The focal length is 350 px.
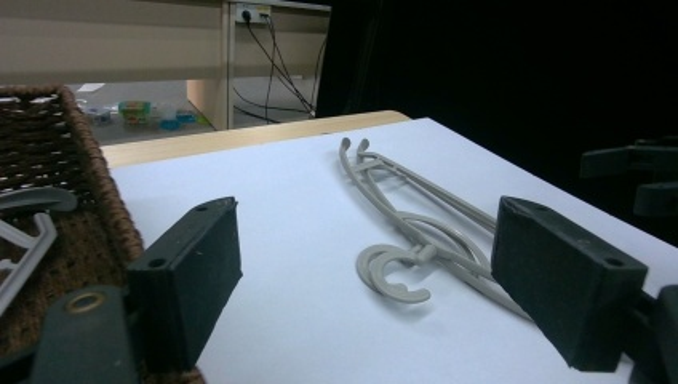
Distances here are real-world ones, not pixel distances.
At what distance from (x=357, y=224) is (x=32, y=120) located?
319 millimetres

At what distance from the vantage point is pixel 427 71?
1.294 metres

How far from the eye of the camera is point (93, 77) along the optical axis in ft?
4.521

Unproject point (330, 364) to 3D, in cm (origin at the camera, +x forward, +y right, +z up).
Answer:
(26.2, -0.6, -13.0)

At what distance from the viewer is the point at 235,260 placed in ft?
0.317

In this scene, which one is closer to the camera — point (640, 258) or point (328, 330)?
point (328, 330)

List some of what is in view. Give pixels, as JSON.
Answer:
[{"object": "stacked hangers", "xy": [427, 253]}]

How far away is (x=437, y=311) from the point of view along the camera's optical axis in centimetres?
32.2

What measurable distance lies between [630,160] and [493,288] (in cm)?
17.3

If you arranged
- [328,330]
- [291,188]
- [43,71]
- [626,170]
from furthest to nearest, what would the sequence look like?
[43,71] → [291,188] → [626,170] → [328,330]

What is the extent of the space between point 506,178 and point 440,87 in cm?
77.9

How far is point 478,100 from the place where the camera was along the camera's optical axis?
3.769 feet

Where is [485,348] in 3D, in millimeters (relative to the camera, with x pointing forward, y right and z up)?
(298, 127, -135)

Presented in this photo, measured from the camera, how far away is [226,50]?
160.6cm

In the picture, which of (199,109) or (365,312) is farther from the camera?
(199,109)

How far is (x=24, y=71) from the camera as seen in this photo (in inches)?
49.01

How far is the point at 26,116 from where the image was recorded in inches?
11.20

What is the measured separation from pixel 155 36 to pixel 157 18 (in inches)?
2.73
